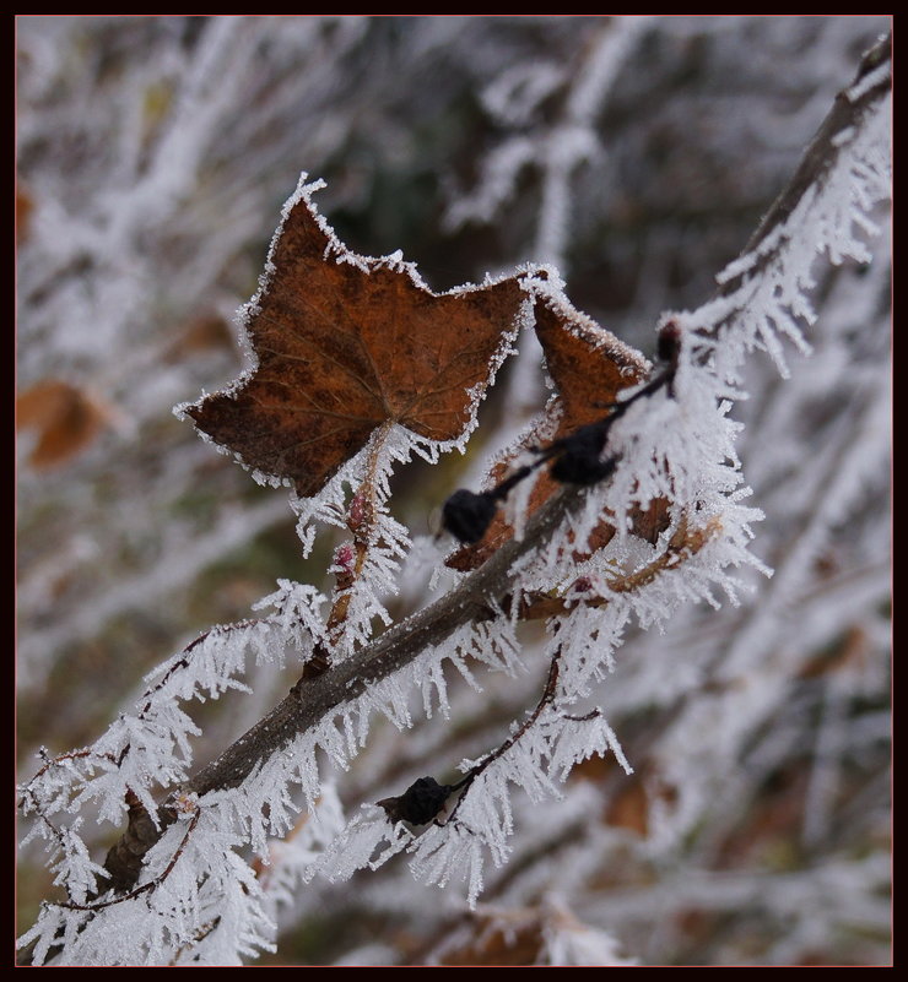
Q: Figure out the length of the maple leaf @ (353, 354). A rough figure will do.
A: I make the maple leaf @ (353, 354) about 5 cm.
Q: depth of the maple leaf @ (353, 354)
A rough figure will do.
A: Estimated at 18 cm.
